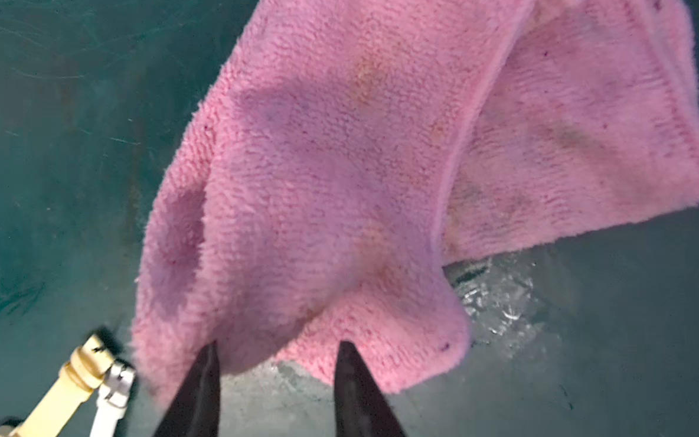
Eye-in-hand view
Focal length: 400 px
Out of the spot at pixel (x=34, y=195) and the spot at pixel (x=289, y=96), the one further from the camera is the spot at pixel (x=34, y=195).
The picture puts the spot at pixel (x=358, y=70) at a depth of 12 cm.
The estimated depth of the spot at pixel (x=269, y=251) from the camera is 10 cm.
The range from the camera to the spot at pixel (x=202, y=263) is 10 cm.
